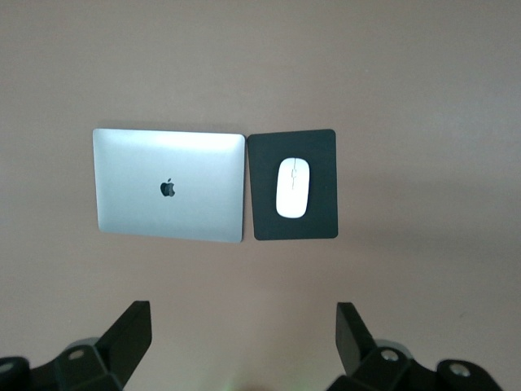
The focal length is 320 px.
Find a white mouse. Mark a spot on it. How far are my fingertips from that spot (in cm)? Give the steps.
Where the fingertips would meet: at (243, 318), depth ~ 16.4 cm
White mouse: at (294, 170), depth ~ 58.8 cm
Forward = object depth - fingertip depth = 58.8 - 16.4 = 42.4 cm
Right of the fingertips ~ 6.8 cm
Down from the fingertips ~ -11.5 cm
Straight-line distance = sqrt(forward**2 + right**2 + down**2) = sqrt(42.4**2 + 6.8**2 + (-11.5)**2) = 44.5 cm
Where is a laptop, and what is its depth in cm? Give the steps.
Position in the image: (167, 183)
Opposite edges: (95, 182), (243, 188)
Apparent size = sqrt((243 - 95)**2 + (188 - 182)**2) = 148 px
Actual size ~ 30.7 cm
Depth = focal length * actual size / apparent size = 320 * 30.7 / 148 = 66.4 cm
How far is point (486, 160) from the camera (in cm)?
56.2
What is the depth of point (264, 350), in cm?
67.8
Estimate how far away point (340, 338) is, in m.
0.147
